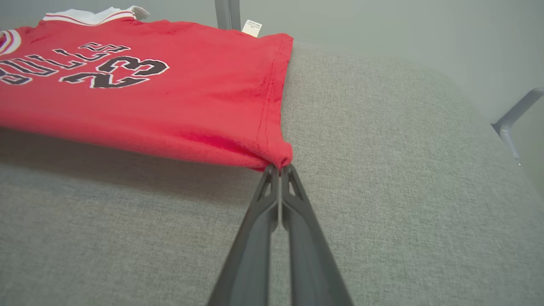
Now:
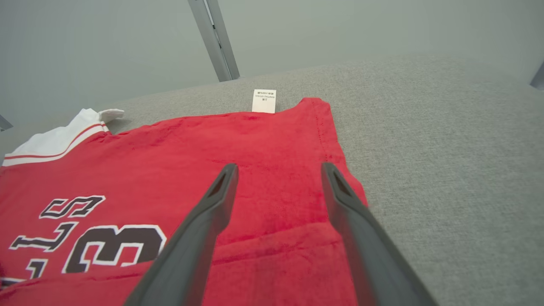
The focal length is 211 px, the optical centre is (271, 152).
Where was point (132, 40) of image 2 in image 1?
out of view
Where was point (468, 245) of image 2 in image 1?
[369, 208]
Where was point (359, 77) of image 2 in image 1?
[344, 64]
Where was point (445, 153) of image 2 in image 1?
[383, 143]
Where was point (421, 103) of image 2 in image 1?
[384, 101]
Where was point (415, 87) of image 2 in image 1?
[386, 87]
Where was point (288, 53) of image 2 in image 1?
[294, 24]
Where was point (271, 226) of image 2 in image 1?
moved
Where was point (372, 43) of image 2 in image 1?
[375, 39]
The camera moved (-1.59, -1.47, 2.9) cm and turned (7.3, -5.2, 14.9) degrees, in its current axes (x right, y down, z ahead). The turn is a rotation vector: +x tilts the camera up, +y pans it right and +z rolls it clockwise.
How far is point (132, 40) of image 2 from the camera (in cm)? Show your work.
Same point in image 1: out of view, so can't triangulate
Depth by eye ≈ 61.3 cm
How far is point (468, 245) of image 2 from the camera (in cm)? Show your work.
Same point in image 1: (369, 208)
Lens distortion: too large to triangulate
Depth by eye ≈ 11.9 cm
